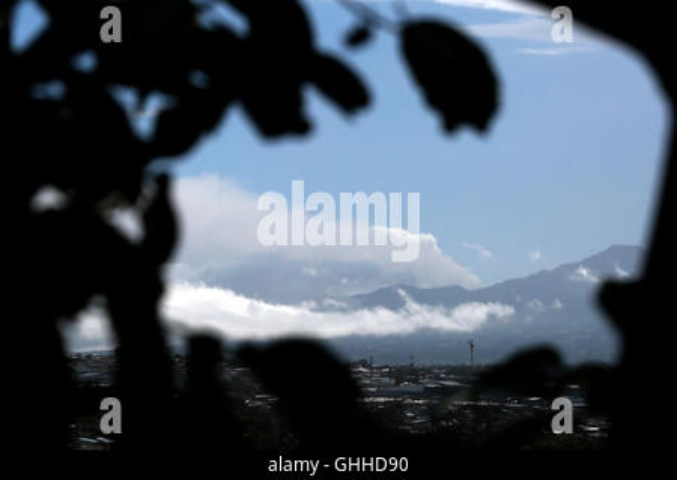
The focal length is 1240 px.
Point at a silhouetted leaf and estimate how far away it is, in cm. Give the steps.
Pixel: (450, 74)
Edge pixels: (412, 21), (488, 124)
Apparent span = √((488 - 412)² + (124 - 21)²) = 128 px
True span ≈ 7.5 cm
Distance from the camera = focal length · true span / apparent span = 1240 · 7.5 / 128 = 72.7 cm
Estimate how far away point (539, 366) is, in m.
0.723
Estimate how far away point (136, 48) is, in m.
0.779
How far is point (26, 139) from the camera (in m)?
0.741
